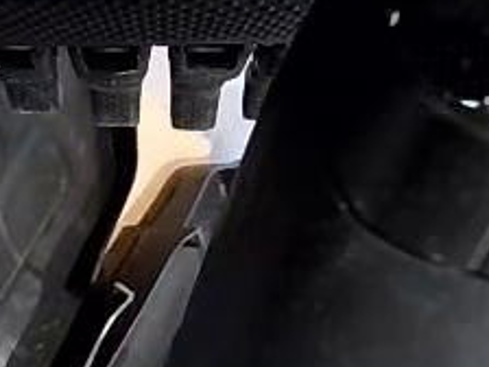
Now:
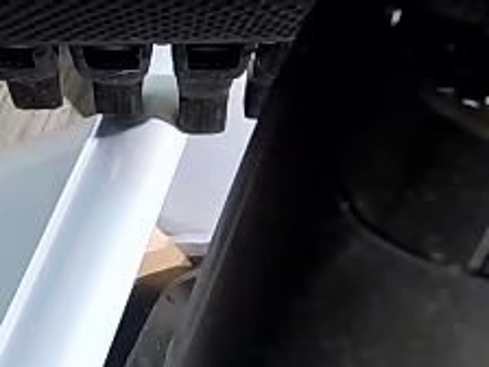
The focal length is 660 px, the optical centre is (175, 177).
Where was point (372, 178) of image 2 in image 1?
on the gripper
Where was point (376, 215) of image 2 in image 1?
on the gripper
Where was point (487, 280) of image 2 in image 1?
on the gripper
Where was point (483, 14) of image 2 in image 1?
on the gripper
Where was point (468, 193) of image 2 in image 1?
on the gripper
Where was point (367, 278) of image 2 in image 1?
on the gripper
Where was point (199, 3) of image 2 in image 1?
on the gripper
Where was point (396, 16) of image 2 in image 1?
on the gripper
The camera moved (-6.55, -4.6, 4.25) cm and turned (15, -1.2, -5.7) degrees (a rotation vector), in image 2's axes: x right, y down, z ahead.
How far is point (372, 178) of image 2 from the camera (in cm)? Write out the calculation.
Same point in image 1: it moves with the camera, so can't triangulate
Depth ≈ 6.2 cm
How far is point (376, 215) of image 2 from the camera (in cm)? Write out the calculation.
Same point in image 1: it moves with the camera, so can't triangulate
Depth ≈ 6.2 cm
